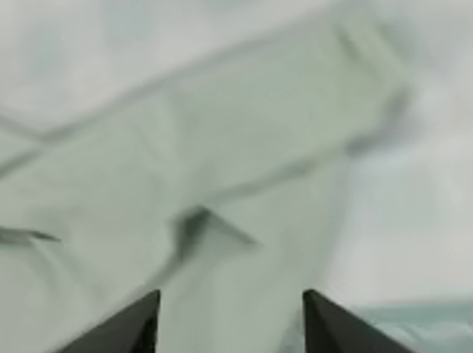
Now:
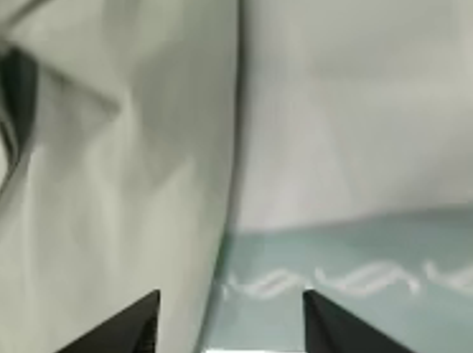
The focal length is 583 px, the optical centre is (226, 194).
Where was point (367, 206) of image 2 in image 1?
[407, 302]
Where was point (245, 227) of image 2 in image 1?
hidden
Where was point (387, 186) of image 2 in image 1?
[419, 292]
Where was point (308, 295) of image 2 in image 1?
on the gripper
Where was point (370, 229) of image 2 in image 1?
[407, 315]
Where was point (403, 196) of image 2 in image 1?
[427, 297]
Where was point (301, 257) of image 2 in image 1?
hidden
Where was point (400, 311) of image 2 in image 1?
out of view
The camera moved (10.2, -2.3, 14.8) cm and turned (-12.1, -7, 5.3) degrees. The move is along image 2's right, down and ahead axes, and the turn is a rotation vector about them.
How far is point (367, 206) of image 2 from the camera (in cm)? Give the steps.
Same point in image 1: (407, 302)
Lens distortion: small
With the camera's turn undone = (407, 302) rotated by (12.1, 7, -5.3) degrees = (489, 159)
Parallax in x = 489 - 367 = 122 px
Pixels from centre = 489 - 226 = 263 px
Depth = (focal length * move right - pixels from centre * move ahead) / parallax = (583 * 10.2 - 263 * 14.8) / 122 = (5946.6 - 3892.4) / 122 = 2054.2 / 122 = 16.8 cm
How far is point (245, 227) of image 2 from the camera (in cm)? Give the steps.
Same point in image 1: hidden, so can't triangulate
Depth ~ 20.1 cm
